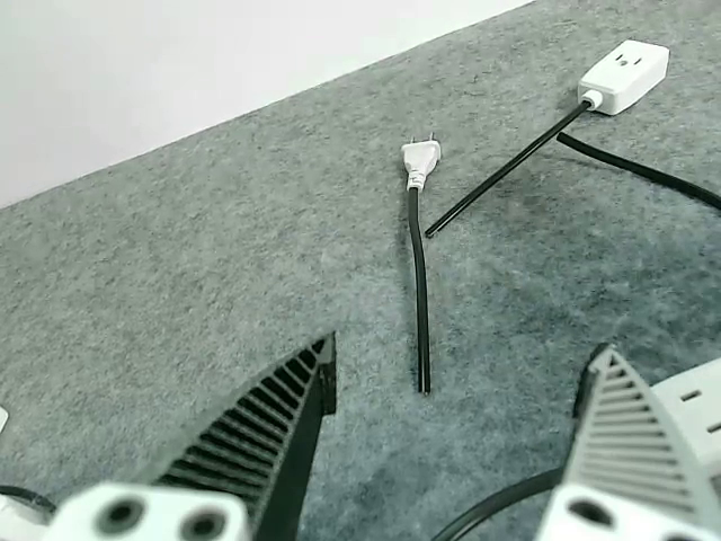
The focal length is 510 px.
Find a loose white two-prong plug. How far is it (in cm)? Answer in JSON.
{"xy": [419, 160], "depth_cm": 30.7}
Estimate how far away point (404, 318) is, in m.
0.244
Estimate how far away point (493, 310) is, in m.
0.234
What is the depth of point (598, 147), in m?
0.288
